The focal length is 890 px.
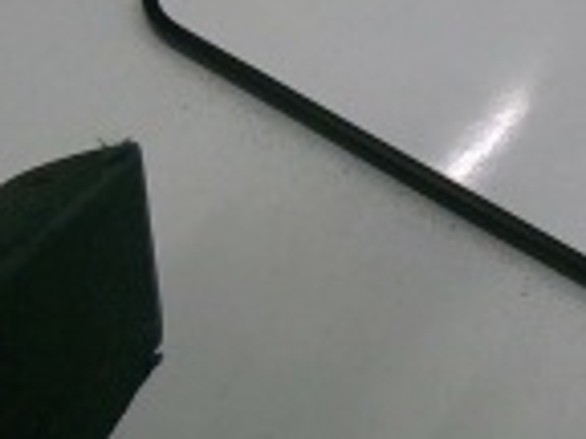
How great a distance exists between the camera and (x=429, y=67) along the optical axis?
7.58 inches

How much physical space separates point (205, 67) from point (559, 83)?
0.257ft

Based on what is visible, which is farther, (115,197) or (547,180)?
(547,180)

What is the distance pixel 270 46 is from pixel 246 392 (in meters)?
0.079

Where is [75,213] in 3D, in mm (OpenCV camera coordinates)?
(-16, -1, 76)

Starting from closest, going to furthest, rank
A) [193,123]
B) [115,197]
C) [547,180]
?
[115,197], [547,180], [193,123]

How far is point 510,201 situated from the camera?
17.1 centimetres

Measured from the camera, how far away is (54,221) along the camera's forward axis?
0.242 ft

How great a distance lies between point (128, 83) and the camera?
20.3 cm

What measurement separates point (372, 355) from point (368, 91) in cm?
6.0

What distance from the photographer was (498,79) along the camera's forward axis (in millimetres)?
188

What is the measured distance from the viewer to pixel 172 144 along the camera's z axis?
0.628 feet

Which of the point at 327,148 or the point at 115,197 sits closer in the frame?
the point at 115,197

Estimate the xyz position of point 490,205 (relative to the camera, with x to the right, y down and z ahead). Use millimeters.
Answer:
(38, -2, 171)

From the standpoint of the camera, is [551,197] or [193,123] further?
[193,123]

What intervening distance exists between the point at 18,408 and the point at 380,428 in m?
0.090

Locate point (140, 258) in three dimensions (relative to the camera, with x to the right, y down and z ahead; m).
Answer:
(-0.013, 0.003, 0.085)

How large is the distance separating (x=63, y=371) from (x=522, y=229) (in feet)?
0.359

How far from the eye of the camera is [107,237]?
80 millimetres

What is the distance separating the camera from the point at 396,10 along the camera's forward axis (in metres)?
0.204

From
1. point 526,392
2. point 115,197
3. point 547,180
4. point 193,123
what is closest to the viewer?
point 115,197

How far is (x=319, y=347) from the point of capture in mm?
162

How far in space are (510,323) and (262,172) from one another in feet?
0.194
